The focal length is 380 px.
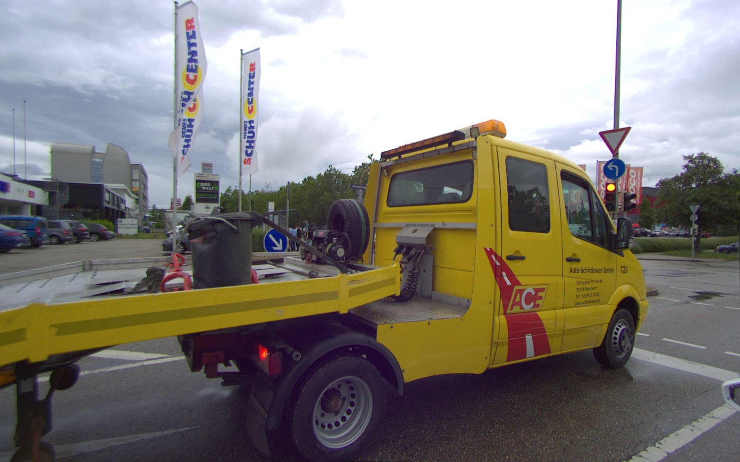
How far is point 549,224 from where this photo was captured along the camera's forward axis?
362 cm

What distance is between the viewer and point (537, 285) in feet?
11.4

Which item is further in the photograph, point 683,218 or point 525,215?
point 683,218

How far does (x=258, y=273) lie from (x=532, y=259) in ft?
7.88

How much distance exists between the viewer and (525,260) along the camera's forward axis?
3412 mm

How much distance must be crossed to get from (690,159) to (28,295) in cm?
4938

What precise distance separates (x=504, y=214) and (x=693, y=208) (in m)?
44.8

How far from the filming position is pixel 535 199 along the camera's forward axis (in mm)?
3617

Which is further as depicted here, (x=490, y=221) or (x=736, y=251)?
(x=736, y=251)

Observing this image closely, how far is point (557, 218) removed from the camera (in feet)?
12.1

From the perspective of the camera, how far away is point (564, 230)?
3.74 m

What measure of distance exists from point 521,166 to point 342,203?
1.63 m

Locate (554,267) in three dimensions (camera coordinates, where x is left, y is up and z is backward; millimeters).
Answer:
(-1730, -310, -3615)

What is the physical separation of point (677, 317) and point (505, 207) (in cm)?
616

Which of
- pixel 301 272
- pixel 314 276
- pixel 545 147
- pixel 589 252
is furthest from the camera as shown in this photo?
pixel 589 252

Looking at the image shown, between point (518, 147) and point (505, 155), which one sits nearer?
point (505, 155)

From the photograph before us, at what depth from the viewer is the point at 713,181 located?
37.7 metres

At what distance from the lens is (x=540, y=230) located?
3.57 m

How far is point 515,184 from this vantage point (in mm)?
3378

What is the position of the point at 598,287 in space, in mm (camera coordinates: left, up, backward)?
(-2439, -556, -4101)

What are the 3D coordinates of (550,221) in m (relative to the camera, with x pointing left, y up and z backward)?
(-1.69, 0.11, -3.62)

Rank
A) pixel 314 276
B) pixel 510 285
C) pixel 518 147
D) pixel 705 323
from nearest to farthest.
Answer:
pixel 314 276
pixel 510 285
pixel 518 147
pixel 705 323

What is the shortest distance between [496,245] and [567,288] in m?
1.12
